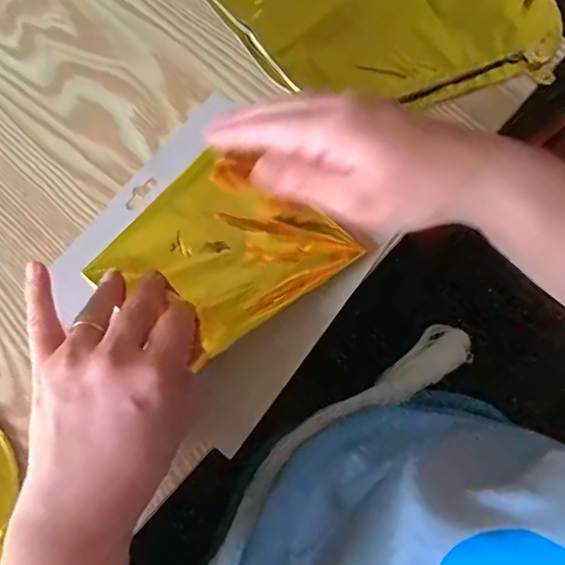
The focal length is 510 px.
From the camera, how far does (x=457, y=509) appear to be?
0.246 meters

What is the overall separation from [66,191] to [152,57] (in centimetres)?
12.2

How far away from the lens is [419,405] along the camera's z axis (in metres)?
0.422

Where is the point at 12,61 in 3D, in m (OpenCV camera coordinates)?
(-0.200, -0.164, 0.357)

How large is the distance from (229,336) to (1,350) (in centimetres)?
14.1

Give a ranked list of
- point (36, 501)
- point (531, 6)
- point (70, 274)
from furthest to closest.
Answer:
1. point (531, 6)
2. point (70, 274)
3. point (36, 501)

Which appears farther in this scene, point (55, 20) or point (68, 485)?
point (55, 20)

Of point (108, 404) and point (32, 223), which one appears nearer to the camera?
point (108, 404)

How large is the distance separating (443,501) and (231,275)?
0.170m

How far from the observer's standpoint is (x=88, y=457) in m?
0.224

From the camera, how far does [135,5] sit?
0.380 meters

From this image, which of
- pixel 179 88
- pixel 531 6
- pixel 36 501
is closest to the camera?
pixel 36 501

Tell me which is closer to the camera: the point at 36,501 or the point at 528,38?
the point at 36,501

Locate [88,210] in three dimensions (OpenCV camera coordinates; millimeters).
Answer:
(-131, -49, 332)

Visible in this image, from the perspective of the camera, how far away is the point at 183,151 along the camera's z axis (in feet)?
1.134

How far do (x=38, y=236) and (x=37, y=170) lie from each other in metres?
0.049

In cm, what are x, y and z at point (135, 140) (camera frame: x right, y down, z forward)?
(-10.4, -10.0, 34.8)

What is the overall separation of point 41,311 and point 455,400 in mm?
298

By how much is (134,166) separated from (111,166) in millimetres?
16

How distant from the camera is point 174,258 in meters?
0.320

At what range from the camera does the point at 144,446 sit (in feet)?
0.768

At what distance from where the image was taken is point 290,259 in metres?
0.328

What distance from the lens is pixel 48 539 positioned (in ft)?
0.692
